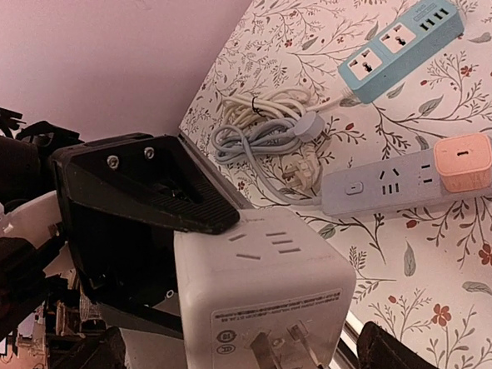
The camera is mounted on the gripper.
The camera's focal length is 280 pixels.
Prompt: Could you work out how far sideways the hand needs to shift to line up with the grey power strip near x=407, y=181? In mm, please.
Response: Right 143 mm

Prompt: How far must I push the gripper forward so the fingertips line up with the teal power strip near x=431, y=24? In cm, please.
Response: 19.7 cm

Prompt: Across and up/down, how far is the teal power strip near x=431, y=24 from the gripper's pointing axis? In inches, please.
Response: Right 7.8 in / up 6.4 in

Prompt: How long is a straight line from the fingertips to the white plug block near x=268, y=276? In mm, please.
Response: 35 mm

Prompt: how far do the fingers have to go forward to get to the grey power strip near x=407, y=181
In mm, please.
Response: 134 mm

